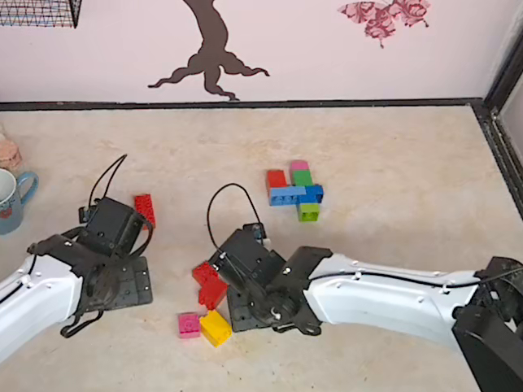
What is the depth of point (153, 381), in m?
0.875
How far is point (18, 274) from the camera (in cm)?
58.4
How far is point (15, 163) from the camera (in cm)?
101.9
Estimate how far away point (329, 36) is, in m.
1.166
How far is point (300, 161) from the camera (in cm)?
114.3
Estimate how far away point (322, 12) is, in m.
1.122
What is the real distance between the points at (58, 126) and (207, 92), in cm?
31.8
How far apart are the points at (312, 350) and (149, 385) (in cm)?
25.5
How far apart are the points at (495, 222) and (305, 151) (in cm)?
36.1
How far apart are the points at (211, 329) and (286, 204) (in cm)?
28.4
